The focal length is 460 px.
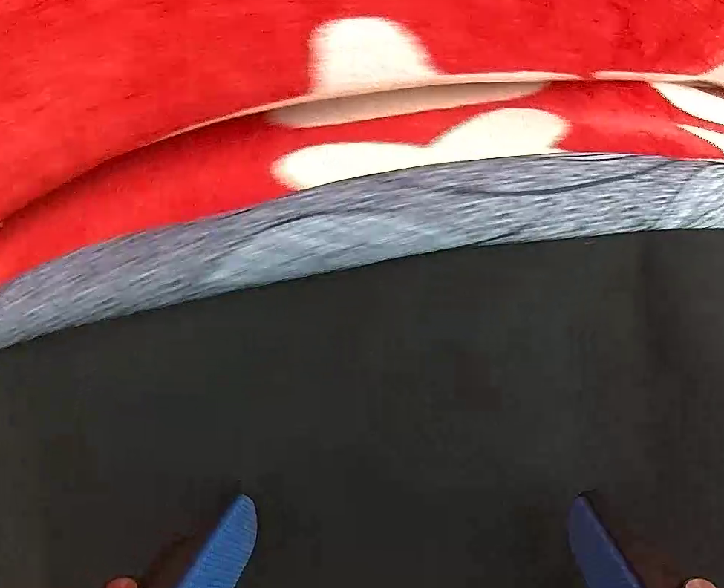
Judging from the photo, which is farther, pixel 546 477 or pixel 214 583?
pixel 546 477

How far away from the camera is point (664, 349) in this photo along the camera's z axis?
0.453 feet

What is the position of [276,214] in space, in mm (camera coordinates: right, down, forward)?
(-32, -30, 170)

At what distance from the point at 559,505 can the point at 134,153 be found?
233 millimetres

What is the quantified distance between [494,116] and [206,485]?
185 millimetres

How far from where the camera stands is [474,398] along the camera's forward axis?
0.14m

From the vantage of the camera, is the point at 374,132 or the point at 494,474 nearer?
the point at 494,474

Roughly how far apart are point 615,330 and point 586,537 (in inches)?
3.24

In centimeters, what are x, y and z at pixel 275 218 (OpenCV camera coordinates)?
(-3.3, -2.9, 17.0)

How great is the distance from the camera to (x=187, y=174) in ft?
0.62

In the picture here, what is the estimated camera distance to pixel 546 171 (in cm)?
16.3

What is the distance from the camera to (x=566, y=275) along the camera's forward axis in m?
0.16

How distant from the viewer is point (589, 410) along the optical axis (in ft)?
0.44

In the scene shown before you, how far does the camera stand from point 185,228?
17.6 cm

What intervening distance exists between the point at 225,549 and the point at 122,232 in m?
0.15

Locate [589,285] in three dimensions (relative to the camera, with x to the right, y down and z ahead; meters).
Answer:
(0.083, -0.005, 0.155)

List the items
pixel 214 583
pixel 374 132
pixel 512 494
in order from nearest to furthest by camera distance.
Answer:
pixel 214 583 < pixel 512 494 < pixel 374 132

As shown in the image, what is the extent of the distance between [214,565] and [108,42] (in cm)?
19.3

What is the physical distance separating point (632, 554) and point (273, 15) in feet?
0.69

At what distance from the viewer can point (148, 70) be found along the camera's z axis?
0.553 ft

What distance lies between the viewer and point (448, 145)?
0.18 metres

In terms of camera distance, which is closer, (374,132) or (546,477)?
(546,477)

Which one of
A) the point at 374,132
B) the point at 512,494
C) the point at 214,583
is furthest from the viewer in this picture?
the point at 374,132
